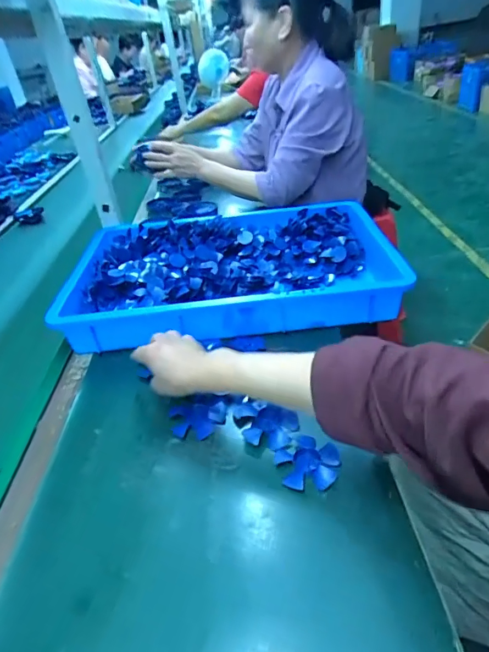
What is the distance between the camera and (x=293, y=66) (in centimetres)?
111.4

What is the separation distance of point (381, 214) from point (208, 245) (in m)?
1.040

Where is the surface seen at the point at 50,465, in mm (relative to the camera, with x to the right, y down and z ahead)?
(-231, 167, 512)

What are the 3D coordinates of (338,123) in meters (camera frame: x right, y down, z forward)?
(0.235, -0.508, 1.075)

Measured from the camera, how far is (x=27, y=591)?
399 millimetres

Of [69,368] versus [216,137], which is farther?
[216,137]

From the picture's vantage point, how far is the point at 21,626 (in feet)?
1.234

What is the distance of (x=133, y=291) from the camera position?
0.787 metres

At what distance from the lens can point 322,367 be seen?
1.339 feet

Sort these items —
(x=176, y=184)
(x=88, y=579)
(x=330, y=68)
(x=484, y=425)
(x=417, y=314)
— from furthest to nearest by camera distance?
(x=417, y=314)
(x=176, y=184)
(x=330, y=68)
(x=88, y=579)
(x=484, y=425)

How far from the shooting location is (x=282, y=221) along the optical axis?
3.017 ft

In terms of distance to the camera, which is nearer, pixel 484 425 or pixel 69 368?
pixel 484 425

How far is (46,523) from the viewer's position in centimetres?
45.2

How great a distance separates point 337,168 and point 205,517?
100.9 cm

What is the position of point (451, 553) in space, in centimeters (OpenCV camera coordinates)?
(36.5, 40.0, 75.5)

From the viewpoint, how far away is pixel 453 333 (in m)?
1.791

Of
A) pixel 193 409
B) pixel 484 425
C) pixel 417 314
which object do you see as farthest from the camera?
pixel 417 314

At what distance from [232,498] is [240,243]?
533mm

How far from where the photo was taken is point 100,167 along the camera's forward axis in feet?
2.757

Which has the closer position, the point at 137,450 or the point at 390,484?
the point at 390,484

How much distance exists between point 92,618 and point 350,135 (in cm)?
113.0

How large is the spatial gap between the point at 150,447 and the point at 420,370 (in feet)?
1.106

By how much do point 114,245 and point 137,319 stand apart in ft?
0.755
